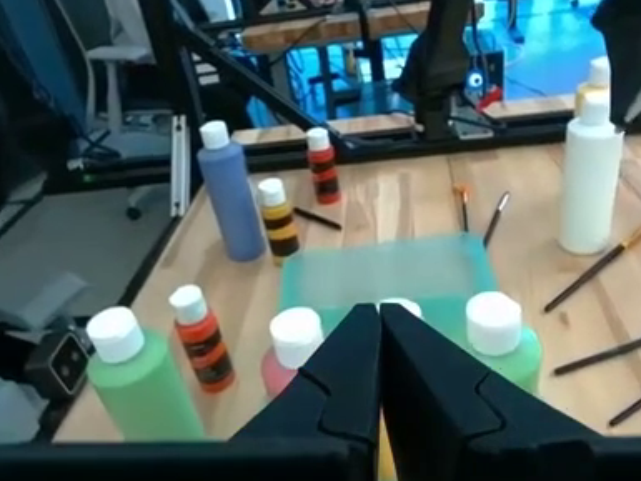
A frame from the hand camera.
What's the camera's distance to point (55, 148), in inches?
Looks like 34.0 in.
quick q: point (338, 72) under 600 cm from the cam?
yes
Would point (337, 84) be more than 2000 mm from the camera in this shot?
yes
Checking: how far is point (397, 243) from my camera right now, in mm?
It's 516 mm away.
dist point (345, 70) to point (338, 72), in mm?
Roughly 40 mm in a straight line.
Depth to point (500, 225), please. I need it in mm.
624 mm.
